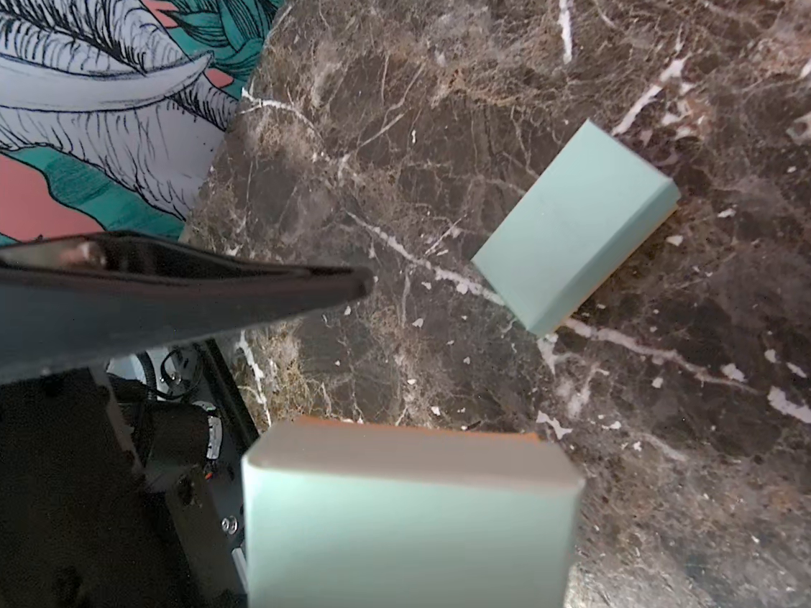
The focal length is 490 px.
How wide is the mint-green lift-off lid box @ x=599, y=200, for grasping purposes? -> 5.4 centimeters
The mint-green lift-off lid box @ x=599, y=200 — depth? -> 21.2 centimeters
